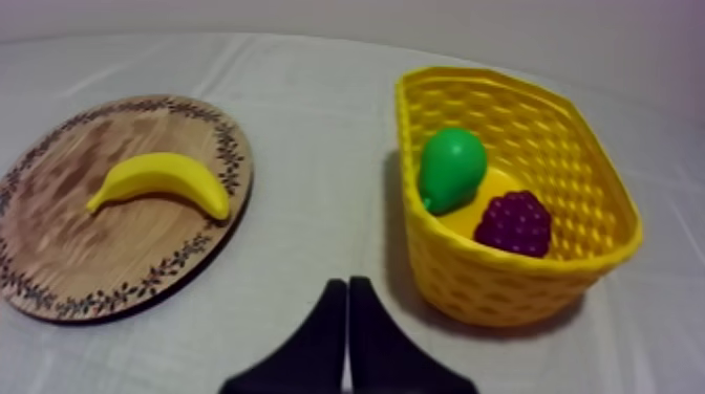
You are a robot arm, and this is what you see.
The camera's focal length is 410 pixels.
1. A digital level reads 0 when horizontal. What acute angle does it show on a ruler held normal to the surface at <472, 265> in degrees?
8 degrees
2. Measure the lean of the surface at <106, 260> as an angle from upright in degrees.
81 degrees
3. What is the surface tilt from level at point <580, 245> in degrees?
77 degrees
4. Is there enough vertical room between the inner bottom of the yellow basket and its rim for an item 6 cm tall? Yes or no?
yes
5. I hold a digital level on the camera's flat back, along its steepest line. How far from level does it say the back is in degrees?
44 degrees
